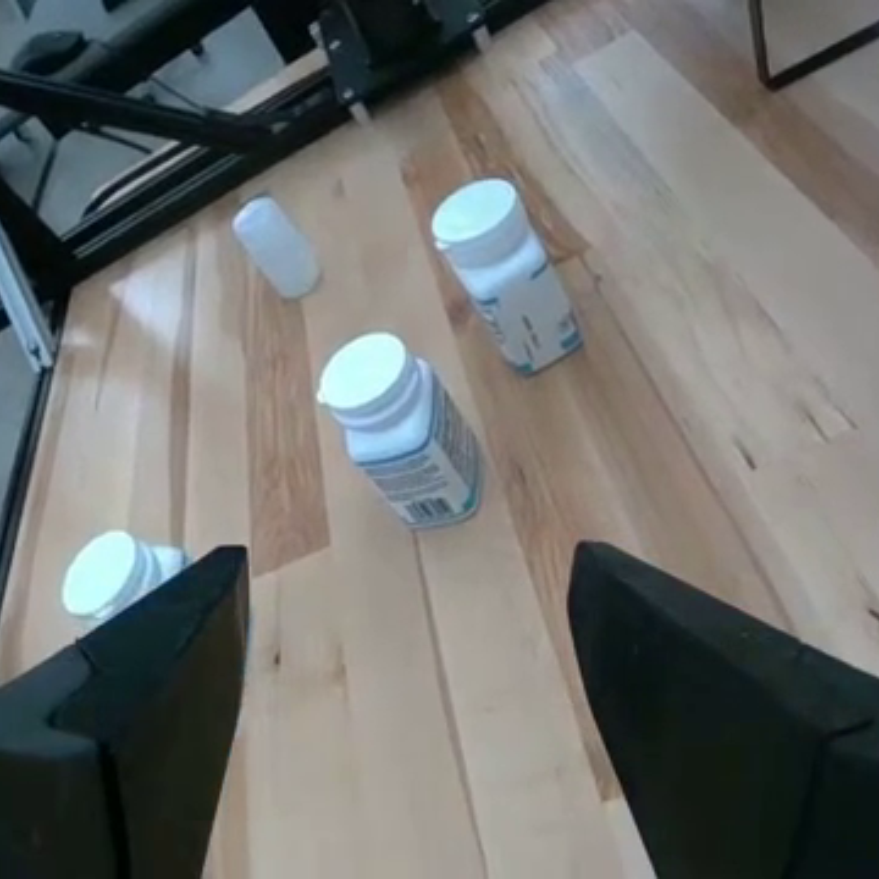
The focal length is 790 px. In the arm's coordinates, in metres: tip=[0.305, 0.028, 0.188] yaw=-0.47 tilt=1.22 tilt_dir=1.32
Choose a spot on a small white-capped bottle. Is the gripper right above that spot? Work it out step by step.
Small white-capped bottle: pixel (413, 448)
Going straight down, the gripper lands: below the picture
Error right in the picture ~ -0.051 m
Error up in the picture ~ 0.165 m
Picture right, in the arm's axes = (cos(yaw), sin(yaw)) = (cos(-0.47), sin(-0.47)) = (0.892, -0.453)
Picture up, in the arm's axes = (-sin(yaw), cos(yaw)) = (0.453, 0.892)
Move = error right * picture right + error up * picture up = -0.051 * (0.892, -0.453) + 0.165 * (0.453, 0.892) = (0.029, 0.170) m
Goal = tip + move = (0.305, 0.028) + (0.029, 0.170) = (0.334, 0.198) m
Length of the move = sqrt(0.029**2 + 0.170**2) = 0.172 m
Lined up (within 0.02 m)? 0.172 >= 0.02, so no
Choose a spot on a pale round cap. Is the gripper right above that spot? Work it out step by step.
Pale round cap: pixel (98, 575)
Going straight down, the gripper lands: below the picture
Error right in the picture ~ -0.187 m
Error up in the picture ~ 0.134 m
Picture right, in the arm's axes = (cos(yaw), sin(yaw)) = (cos(-0.47), sin(-0.47)) = (0.892, -0.453)
Picture up, in the arm's axes = (-sin(yaw), cos(yaw)) = (0.453, 0.892)
Move = error right * picture right + error up * picture up = -0.187 * (0.892, -0.453) + 0.134 * (0.453, 0.892) = (-0.106, 0.204) m
Goal = tip + move = (0.305, 0.028) + (-0.106, 0.204) = (0.199, 0.232) m
Length of the move = sqrt((-0.106)**2 + 0.204**2) = 0.230 m
Lined up (within 0.02 m)? 0.230 >= 0.02, so no
